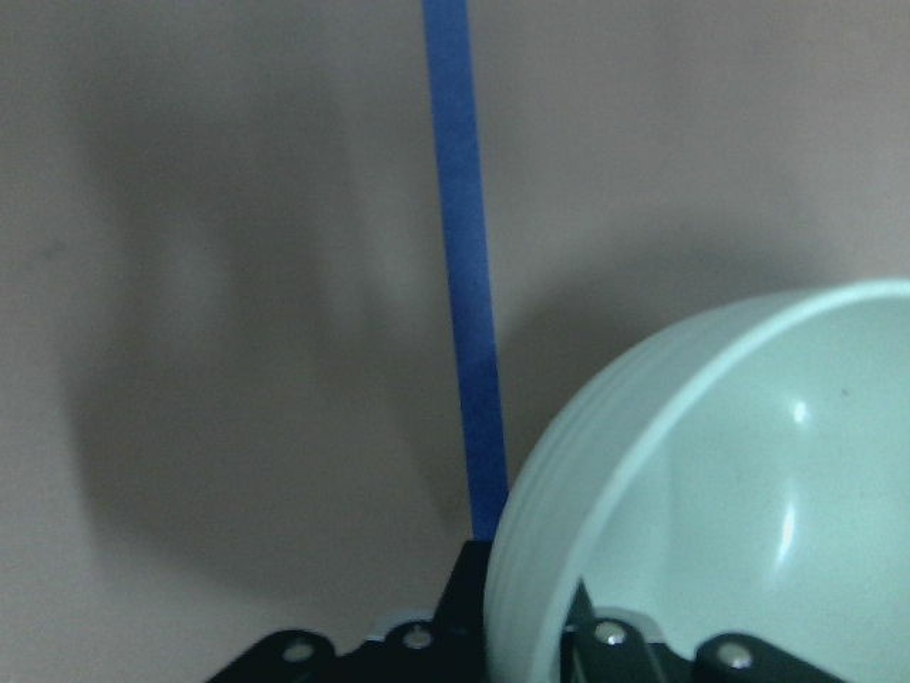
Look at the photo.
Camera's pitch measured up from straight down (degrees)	17
